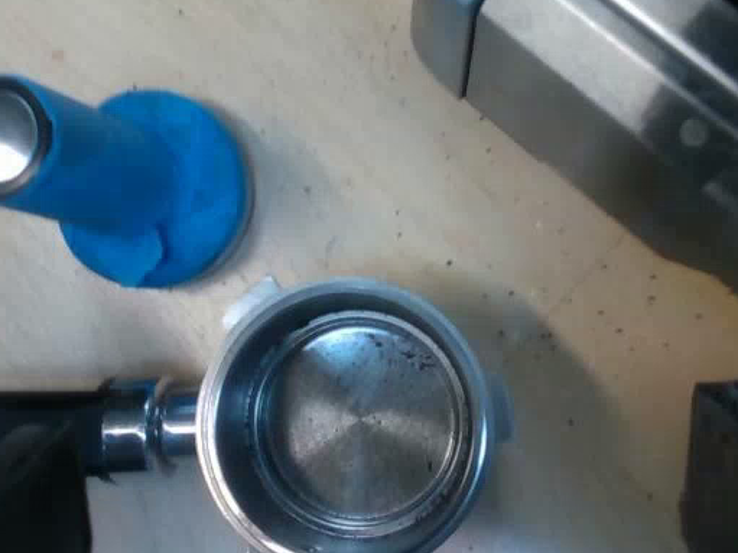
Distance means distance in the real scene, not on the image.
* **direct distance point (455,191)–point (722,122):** 0.074 meters
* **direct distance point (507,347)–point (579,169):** 0.045 meters
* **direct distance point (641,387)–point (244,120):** 0.116 meters
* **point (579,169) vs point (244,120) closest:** Point (579,169)
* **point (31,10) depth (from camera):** 0.242 meters
